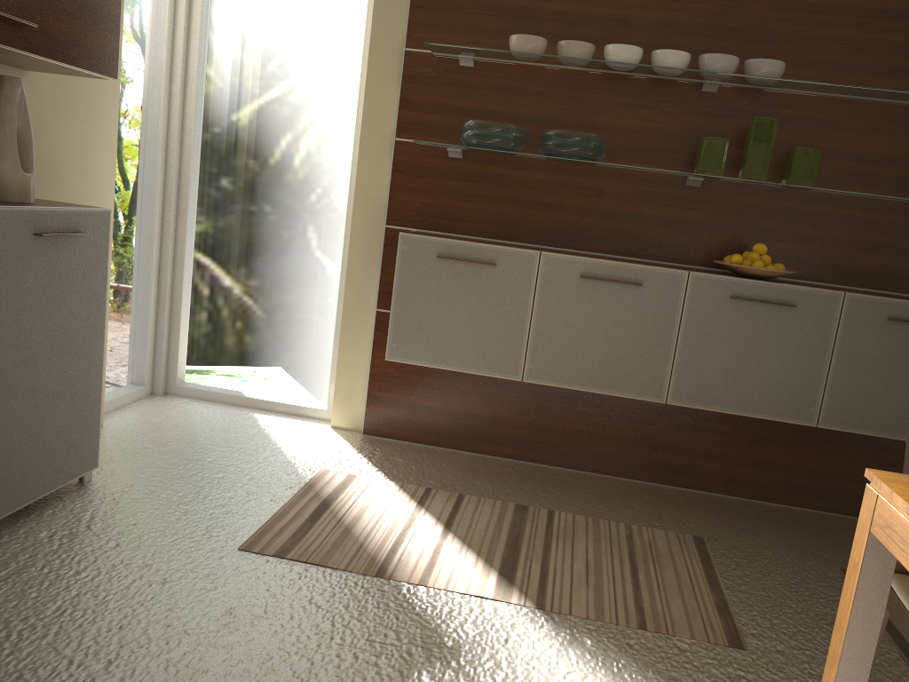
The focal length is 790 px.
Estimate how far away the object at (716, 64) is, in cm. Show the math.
Opposite edges: (698, 62), (738, 64)
Physical size ≈ 16.8 cm
Apparent size = sqrt((738 - 698)^2 + (64 - 62)^2) = 40 px
Distance = focal length * physical size / apparent size = 790 * 16.8 / 40 = 331.8 cm
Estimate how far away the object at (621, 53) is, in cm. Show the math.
Opposite edges: (604, 50), (642, 55)
Physical size ≈ 16.3 cm
Apparent size = sqrt((642 - 604)^2 + (55 - 50)^2) = 38 px
Distance = focal length * physical size / apparent size = 790 * 16.3 / 38 = 338.9 cm
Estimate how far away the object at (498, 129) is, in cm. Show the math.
Opposite edges: (462, 125), (526, 132)
Physical size ≈ 28.1 cm
Apparent size = sqrt((526 - 462)^2 + (132 - 125)^2) = 64 px
Distance = focal length * physical size / apparent size = 790 * 28.1 / 64 = 346.9 cm
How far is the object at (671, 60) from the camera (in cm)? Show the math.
Opposite edges: (651, 55), (690, 60)
Physical size ≈ 16.8 cm
Apparent size = sqrt((690 - 651)^2 + (60 - 55)^2) = 39 px
Distance = focal length * physical size / apparent size = 790 * 16.8 / 39 = 340.3 cm
